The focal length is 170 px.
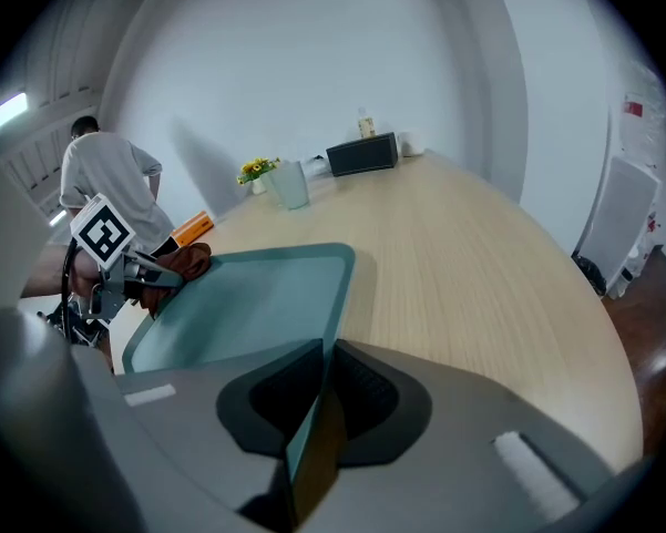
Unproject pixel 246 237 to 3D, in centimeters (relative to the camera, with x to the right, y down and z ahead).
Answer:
(-18.8, -6.2, 33.6)

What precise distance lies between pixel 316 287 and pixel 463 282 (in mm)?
128

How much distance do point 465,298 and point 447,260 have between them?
0.043 metres

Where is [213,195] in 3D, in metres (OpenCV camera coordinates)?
(-0.926, -0.542, 1.065)

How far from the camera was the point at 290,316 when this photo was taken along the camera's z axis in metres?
0.144

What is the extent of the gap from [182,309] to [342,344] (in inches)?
9.17

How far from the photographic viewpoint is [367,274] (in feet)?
0.513

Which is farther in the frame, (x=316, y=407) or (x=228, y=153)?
(x=228, y=153)

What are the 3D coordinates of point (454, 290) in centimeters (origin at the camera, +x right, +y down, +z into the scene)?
(9.5, 2.0, 11.4)

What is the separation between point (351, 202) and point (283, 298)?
0.755 feet

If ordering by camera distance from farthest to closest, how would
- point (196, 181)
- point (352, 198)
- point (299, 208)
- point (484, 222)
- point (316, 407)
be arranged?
point (196, 181), point (299, 208), point (352, 198), point (484, 222), point (316, 407)

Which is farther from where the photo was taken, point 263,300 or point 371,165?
point 371,165

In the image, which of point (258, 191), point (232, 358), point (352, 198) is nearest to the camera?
point (232, 358)

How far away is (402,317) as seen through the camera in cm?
11.4

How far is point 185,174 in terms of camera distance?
97.1 cm

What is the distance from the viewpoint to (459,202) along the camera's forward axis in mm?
203

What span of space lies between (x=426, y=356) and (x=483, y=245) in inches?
5.07

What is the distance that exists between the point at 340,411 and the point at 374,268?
12.2cm

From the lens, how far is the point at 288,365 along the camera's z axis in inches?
2.98

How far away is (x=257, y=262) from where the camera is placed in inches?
8.67

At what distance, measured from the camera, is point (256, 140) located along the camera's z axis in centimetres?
73.2

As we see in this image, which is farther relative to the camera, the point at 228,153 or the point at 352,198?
the point at 228,153

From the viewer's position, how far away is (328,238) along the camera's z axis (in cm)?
22.7
